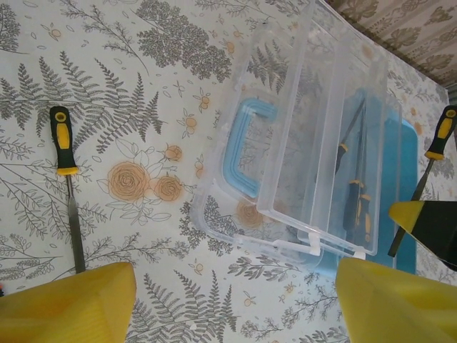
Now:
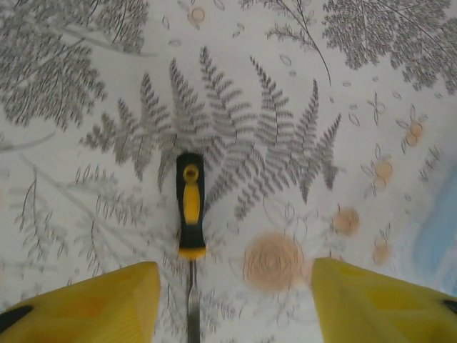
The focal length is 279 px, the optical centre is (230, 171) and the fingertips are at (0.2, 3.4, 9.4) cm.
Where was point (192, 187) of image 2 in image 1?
[62, 125]
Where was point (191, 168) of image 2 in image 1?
[60, 114]
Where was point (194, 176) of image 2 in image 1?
[63, 119]
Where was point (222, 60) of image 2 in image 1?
[76, 59]
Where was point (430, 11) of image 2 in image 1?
[198, 41]
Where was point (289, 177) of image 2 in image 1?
[131, 126]
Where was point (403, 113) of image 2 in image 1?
[195, 91]
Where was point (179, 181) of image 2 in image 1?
[52, 123]
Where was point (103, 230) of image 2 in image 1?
out of view
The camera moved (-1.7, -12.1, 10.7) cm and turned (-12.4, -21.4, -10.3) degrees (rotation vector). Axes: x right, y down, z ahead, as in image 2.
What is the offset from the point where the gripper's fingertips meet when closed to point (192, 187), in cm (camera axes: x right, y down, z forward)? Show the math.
In image 1: (62, 125)
Lens distortion: small
Without the rotation = (62, 125) rotated by (12.4, 21.4, 10.3) degrees = (191, 51)
Parallax in y = 51 - 187 = -136 px
Pixels from centre = 51 - 171 = -120 px
Depth = (focal length * move down - pixels from centre * move ahead) / parallax = (279 * (-12.1) - (-120) * 10.7) / (-136) = (-3375.9 - (-1284)) / (-136) = -2091.9 / (-136) = 15.4 cm
Right of the camera = (x - centre x) * depth / focal length = (192 - 230) * 15.4 / 279 = -2.1 cm
Down from the camera = (y - centre y) * depth / focal length = (187 - 171) * 15.4 / 279 = 0.9 cm
Offset = (right, down, depth) - fingertips = (-2.1, 0.9, 15.4) - (0.2, 3.4, 9.4) = (-2.3, -2.5, 6.0) cm
Between the fingers? no
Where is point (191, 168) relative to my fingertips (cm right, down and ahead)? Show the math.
In image 1: (60, 114)
Lens distortion: small
Without the rotation = (60, 114) rotated by (12.4, 21.4, 10.3) degrees = (190, 40)
Parallax in y = 40 - 168 = -128 px
Pixels from centre = 40 - 171 = -131 px
Depth = (focal length * move down - pixels from centre * move ahead) / parallax = (279 * (-12.1) - (-131) * 10.7) / (-128) = (-3375.9 - (-1401.7)) / (-128) = -1974.2 / (-128) = 15.4 cm
Right of the camera = (x - centre x) * depth / focal length = (191 - 230) * 15.4 / 279 = -2.2 cm
Down from the camera = (y - centre y) * depth / focal length = (168 - 171) * 15.4 / 279 = -0.2 cm
Offset = (right, down, depth) - fingertips = (-2.2, -0.2, 15.4) - (0.2, 3.4, 9.4) = (-2.4, -3.6, 6.0) cm
Between the fingers? no
